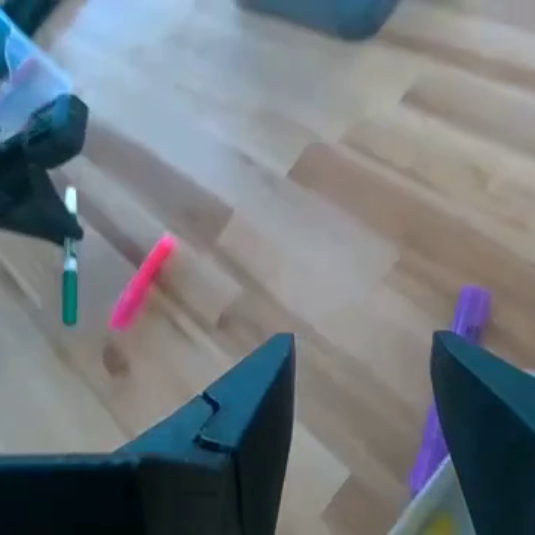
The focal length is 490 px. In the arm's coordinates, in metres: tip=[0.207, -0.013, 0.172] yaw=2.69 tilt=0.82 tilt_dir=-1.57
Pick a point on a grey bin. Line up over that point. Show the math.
Grey bin: pixel (361, 23)
Where the gripper would land: (487, 411)
Gap right in the picture: about -0.060 m
Gap up in the picture: about 0.295 m
Picture right, in the arm's axes = (cos(yaw), sin(yaw)) = (cos(2.69), sin(2.69)) = (-0.900, 0.436)
Picture up, in the arm's axes = (-sin(yaw), cos(yaw)) = (-0.436, -0.900)
Move = gap right * picture right + gap up * picture up = -0.060 * (-0.900, 0.436) + 0.295 * (-0.436, -0.900) = (-0.075, -0.292) m
Goal = tip + move = (0.207, -0.013) + (-0.075, -0.292) = (0.132, -0.305) m
Length of the move = sqrt((-0.075)^2 + (-0.292)^2) = 0.301 m
Lined up before moving (within 0.02 m)? 0.301 >= 0.02, so no
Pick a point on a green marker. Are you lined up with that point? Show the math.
Green marker: pixel (70, 262)
Where the gripper would land: (487, 411)
Gap right in the picture: about -0.313 m
Gap up in the picture: about 0.126 m
Picture right, in the arm's axes = (cos(yaw), sin(yaw)) = (cos(2.69), sin(2.69)) = (-0.900, 0.436)
Picture up, in the arm's axes = (-sin(yaw), cos(yaw)) = (-0.436, -0.900)
Move = gap right * picture right + gap up * picture up = -0.313 * (-0.900, 0.436) + 0.126 * (-0.436, -0.900) = (0.227, -0.250) m
Goal = tip + move = (0.207, -0.013) + (0.227, -0.250) = (0.434, -0.263) m
Length of the move = sqrt(0.227^2 + (-0.250)^2) = 0.338 m
Lined up (within 0.02 m)? 0.338 >= 0.02, so no
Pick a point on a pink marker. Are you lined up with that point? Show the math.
Pink marker: pixel (130, 302)
Where the gripper would land: (487, 411)
Gap right in the picture: about -0.262 m
Gap up in the picture: about 0.091 m
Picture right, in the arm's axes = (cos(yaw), sin(yaw)) = (cos(2.69), sin(2.69)) = (-0.900, 0.436)
Picture up, in the arm's axes = (-sin(yaw), cos(yaw)) = (-0.436, -0.900)
Move = gap right * picture right + gap up * picture up = -0.262 * (-0.900, 0.436) + 0.091 * (-0.436, -0.900) = (0.196, -0.196) m
Goal = tip + move = (0.207, -0.013) + (0.196, -0.196) = (0.403, -0.209) m
Length of the move = sqrt(0.196^2 + (-0.196)^2) = 0.277 m
Lined up (within 0.02 m)? 0.277 >= 0.02, so no
